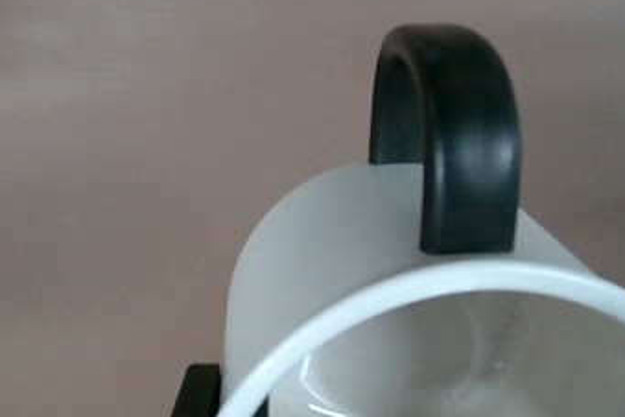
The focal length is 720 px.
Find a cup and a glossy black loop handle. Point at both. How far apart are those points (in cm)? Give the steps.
Cup: at (507, 373), depth ≈ 19.0 cm
Glossy black loop handle: at (441, 106), depth ≈ 11.6 cm
Gap across the image ≈ 7.5 cm
Depth gap = 19.0 − 11.6 = 7.4 cm
Distance = √(gap across the image² + depth gap²) = √(7.5² + 7.4²) = 10.5 cm
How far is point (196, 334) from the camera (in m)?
0.494
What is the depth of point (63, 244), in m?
0.487
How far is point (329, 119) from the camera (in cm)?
46.3
